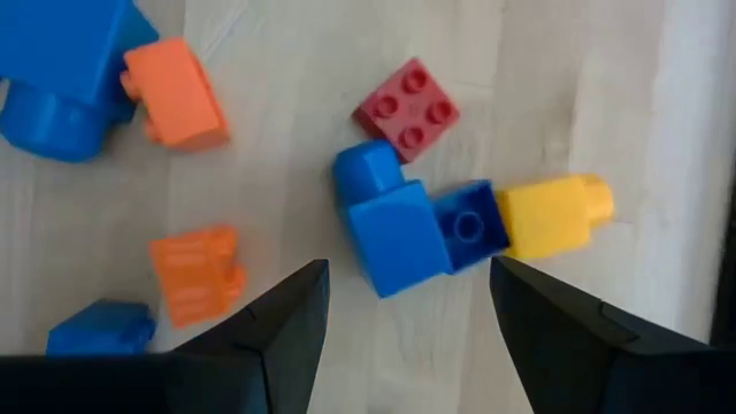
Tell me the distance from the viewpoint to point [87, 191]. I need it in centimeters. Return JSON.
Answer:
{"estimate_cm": 14.5}
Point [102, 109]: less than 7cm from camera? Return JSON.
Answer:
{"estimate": false}
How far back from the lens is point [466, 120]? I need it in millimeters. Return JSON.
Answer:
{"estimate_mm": 178}
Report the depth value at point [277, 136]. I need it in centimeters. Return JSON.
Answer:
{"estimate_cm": 15.9}
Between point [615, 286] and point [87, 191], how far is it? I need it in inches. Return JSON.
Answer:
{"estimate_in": 10.1}
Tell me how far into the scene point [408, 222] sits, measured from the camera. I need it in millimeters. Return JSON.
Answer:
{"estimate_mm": 142}
